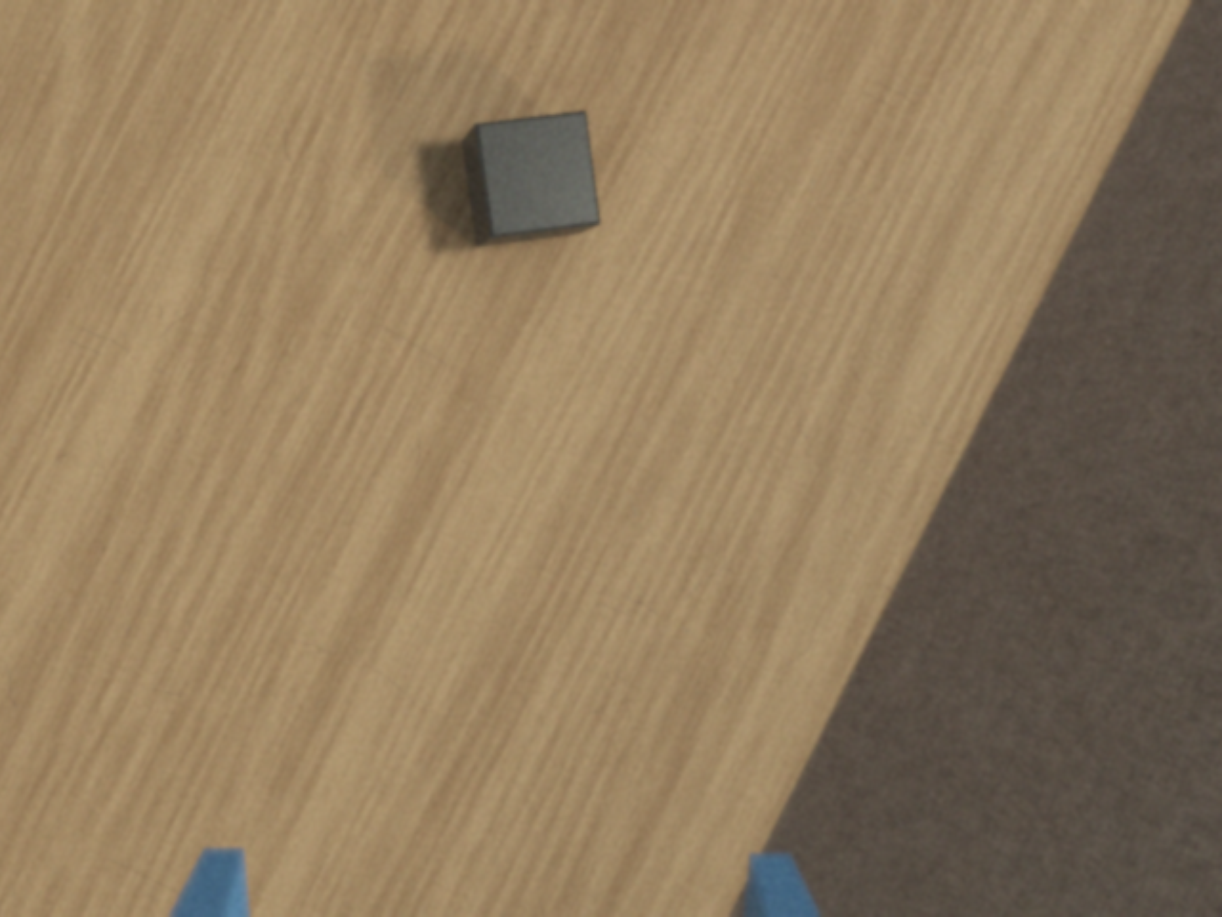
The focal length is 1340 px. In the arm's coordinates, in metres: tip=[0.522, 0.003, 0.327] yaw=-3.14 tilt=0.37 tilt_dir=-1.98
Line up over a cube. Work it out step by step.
Cube: pixel (531, 178)
Where the gripper would land: (351, 514)
Gap right in the picture ≈ 0.041 m
Gap up in the picture ≈ 0.082 m
Picture right, in the arm's axes = (cos(yaw), sin(yaw)) = (cos(-3.14), sin(-3.14)) = (-1.000, -0.002)
Picture up, in the arm's axes = (-sin(yaw), cos(yaw)) = (0.002, -1.000)
Move = gap right × picture right + gap up × picture up = 0.041 × (-1.000, -0.002) + 0.082 × (0.002, -1.000) = (-0.041, -0.082) m
Target = tip + move = (0.522, 0.003) + (-0.041, -0.082) = (0.481, -0.079) m
Length of the move = √((-0.041)² + (-0.082)²) = 0.092 m
Lined up before moving (within 0.02 m)? 0.092 ≥ 0.02, so no
